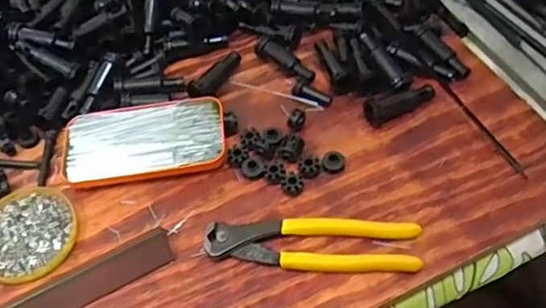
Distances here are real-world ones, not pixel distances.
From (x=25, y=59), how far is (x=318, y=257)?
0.358 metres

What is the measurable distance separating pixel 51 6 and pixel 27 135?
5.82 inches

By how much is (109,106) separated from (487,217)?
13.88 inches

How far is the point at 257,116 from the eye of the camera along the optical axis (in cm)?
53.8

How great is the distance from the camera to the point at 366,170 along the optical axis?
0.495m

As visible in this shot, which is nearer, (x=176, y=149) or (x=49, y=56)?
(x=176, y=149)

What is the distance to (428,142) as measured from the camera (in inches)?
19.89

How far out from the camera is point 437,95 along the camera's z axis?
0.538m

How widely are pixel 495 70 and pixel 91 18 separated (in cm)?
40.9

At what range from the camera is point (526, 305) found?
1.073m

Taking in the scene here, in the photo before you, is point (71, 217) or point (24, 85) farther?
point (24, 85)

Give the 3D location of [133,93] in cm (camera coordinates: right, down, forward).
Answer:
(-13.5, -5.8, 55.7)

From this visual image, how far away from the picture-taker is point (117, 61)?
55.7 cm

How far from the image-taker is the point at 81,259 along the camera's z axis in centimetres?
47.0

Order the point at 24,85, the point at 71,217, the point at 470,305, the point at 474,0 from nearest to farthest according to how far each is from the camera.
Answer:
the point at 71,217 < the point at 24,85 < the point at 474,0 < the point at 470,305

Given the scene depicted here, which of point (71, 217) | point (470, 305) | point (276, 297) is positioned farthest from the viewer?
point (470, 305)

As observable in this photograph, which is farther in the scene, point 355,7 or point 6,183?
point 355,7

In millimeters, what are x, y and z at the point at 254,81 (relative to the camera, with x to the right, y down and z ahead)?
(-19, -73, 578)

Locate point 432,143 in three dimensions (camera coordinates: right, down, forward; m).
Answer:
(0.140, -0.010, 0.503)

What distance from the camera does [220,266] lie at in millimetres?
455

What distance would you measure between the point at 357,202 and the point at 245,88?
169mm

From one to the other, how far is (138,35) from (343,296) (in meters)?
0.335

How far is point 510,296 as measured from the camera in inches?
43.04
